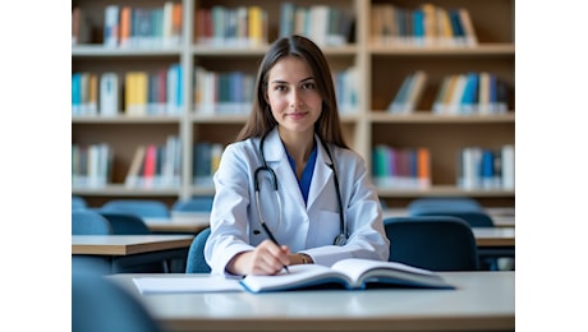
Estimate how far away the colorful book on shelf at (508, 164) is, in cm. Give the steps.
Endpoints: (508, 144), (508, 189)
Physical size ≈ 30.6 cm
Apparent size = 189 − 144 = 45 px
Focal length ≈ 880 px
Depth = focal length × physical size / apparent size = 880 × 30.6 / 45 = 598.4 cm
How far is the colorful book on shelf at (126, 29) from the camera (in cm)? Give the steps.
Endpoints: (126, 6), (124, 47)
Physical size ≈ 28.7 cm
Apparent size = √((126 − 124)² + (47 − 6)²) = 41 px
Depth = focal length × physical size / apparent size = 880 × 28.7 / 41 = 616.0 cm
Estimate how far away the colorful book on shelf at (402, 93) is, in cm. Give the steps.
Endpoints: (413, 74), (391, 112)
Physical size ≈ 30.6 cm
Apparent size = √((413 − 391)² + (112 − 74)²) = 44 px
Depth = focal length × physical size / apparent size = 880 × 30.6 / 44 = 612.0 cm
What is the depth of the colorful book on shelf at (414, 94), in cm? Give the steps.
Endpoints: (421, 70), (410, 112)
Physical size ≈ 29.9 cm
Apparent size = √((421 − 410)² + (112 − 70)²) = 43 px
Depth = focal length × physical size / apparent size = 880 × 29.9 / 43 = 611.9 cm
